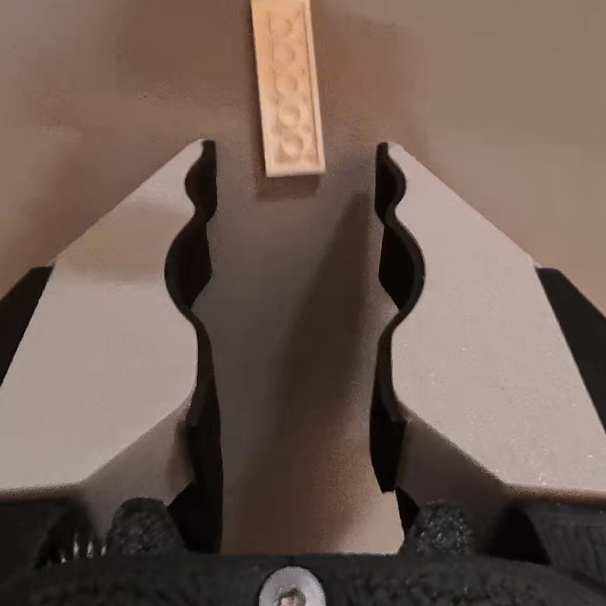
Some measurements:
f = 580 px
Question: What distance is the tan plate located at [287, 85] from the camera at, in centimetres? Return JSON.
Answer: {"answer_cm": 15.1}

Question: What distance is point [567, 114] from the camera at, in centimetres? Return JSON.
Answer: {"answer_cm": 16.4}

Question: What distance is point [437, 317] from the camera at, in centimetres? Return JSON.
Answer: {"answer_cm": 8.6}

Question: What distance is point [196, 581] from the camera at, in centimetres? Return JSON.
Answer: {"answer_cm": 5.7}

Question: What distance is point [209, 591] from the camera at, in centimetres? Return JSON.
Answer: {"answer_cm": 5.6}

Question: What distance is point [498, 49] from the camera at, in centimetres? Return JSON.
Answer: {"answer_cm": 15.9}

